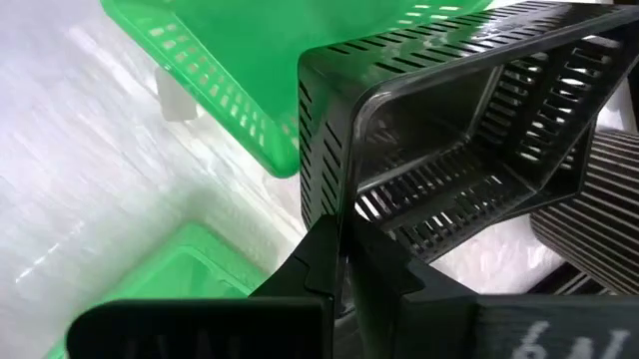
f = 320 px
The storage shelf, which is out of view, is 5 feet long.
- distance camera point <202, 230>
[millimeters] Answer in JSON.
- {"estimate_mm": 232}
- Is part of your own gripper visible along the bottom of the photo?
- yes
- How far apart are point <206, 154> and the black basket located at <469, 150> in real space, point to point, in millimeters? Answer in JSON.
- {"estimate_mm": 168}
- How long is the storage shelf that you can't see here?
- 5 feet
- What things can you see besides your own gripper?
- black baskets, green baskets, a shiny whitish surface
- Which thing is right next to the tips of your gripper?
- a black slotted basket
